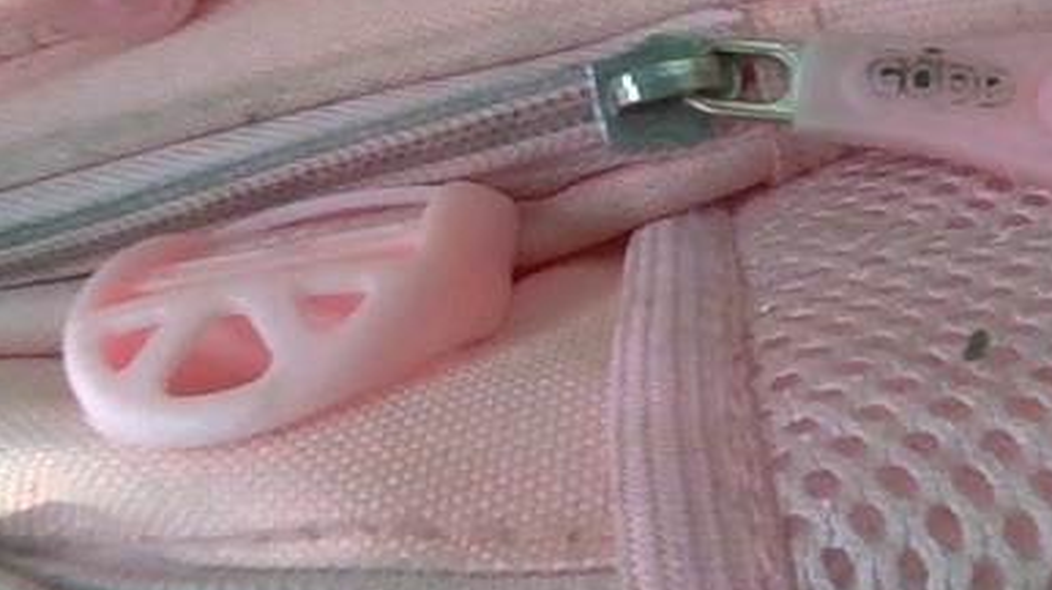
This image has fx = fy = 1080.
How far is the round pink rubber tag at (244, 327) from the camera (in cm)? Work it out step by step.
Real size ≈ 3.5 cm
Edge pixels: (66, 372), (511, 262)
Apparent size = √((511 - 66)² + (372 - 262)²) = 458 px
Distance = focal length · real size / apparent size = 1080 · 3.5 / 458 = 8.3 cm
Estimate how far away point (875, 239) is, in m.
0.09
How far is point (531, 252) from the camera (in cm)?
10.0
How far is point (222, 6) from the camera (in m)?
0.12
